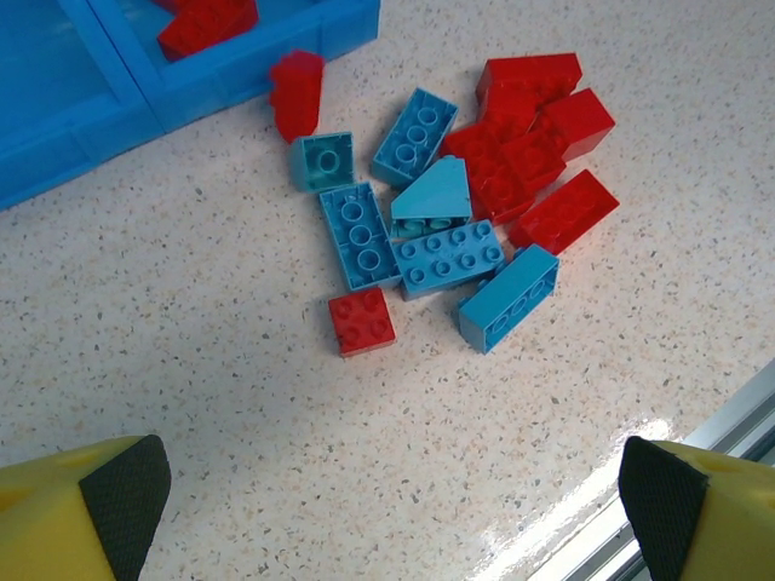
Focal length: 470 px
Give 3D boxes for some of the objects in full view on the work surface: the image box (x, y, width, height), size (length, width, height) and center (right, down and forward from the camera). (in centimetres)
- blue sloped toy brick: [458, 245, 101, 108], [6.7, 3.0, 3.4], [6.9, 0.6, 27.8] cm
- blue toy brick: [391, 156, 81, 82], [4.7, 4.1, 3.2], [2.4, -5.4, 29.3] cm
- blue sloped toy brick: [318, 183, 83, 109], [6.9, 3.2, 2.4], [-1.6, -3.0, 28.7] cm
- blue sloped toy brick: [289, 132, 65, 59], [3.9, 2.6, 3.1], [-4.1, -7.6, 29.5] cm
- blue toy brick: [372, 88, 86, 100], [7.0, 3.3, 2.4], [1.6, -9.5, 30.9] cm

